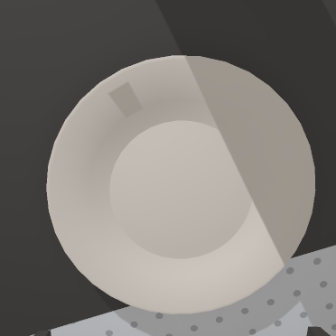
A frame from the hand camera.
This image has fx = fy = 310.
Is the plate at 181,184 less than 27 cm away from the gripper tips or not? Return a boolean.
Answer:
True
